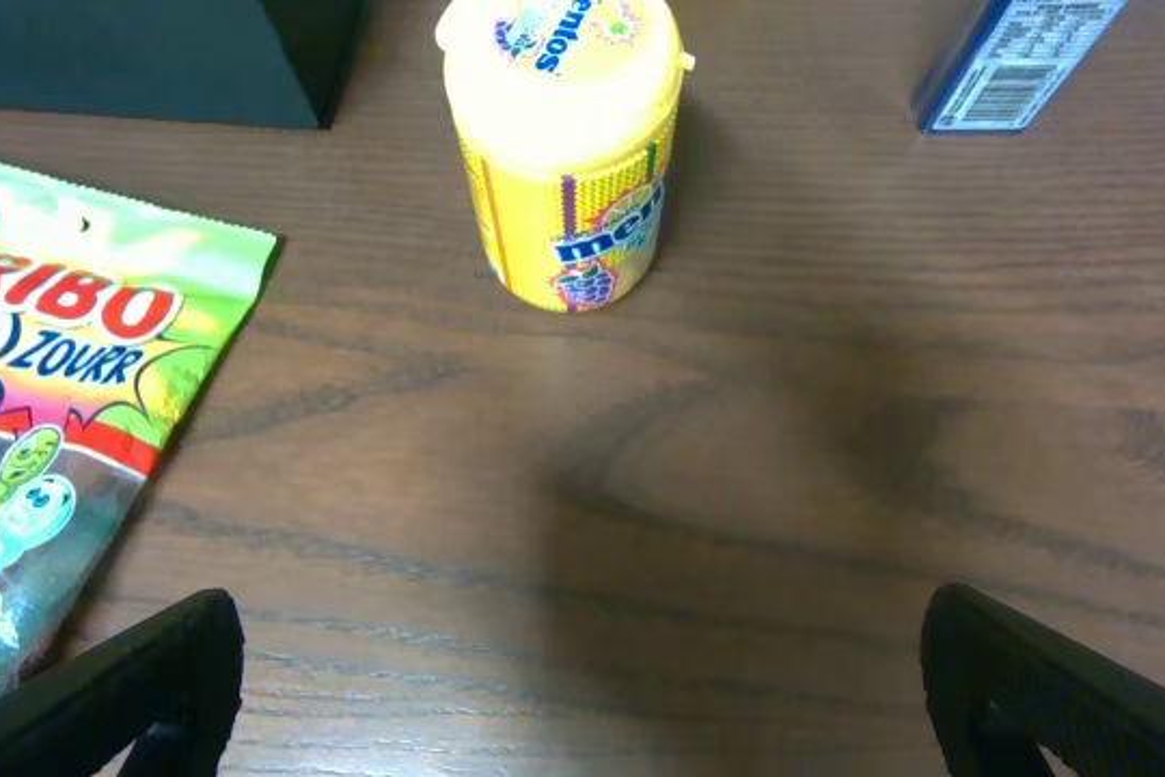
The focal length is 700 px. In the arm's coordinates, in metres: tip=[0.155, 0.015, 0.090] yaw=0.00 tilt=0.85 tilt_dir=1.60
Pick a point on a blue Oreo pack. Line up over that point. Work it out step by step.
Blue Oreo pack: pixel (999, 74)
Going straight down, the gripper lands at: (581, 670)
Error right in the picture ≈ 0.136 m
Error up in the picture ≈ 0.179 m
Picture right, in the arm's axes = (cos(yaw), sin(yaw)) = (cos(0.00), sin(0.00)) = (1.000, 0.000)
Picture up, in the arm's axes = (-sin(yaw), cos(yaw)) = (0.000, 1.000)
Move = error right × picture right + error up × picture up = 0.136 × (1.000, 0.000) + 0.179 × (0.000, 1.000) = (0.136, 0.179) m
New position = tip + move = (0.155, 0.015) + (0.136, 0.179) = (0.291, 0.194) m
Distance to move = √(0.136² + 0.179²) = 0.225 m
Already lined up (within 0.02 m)? 0.225 ≥ 0.02, so no
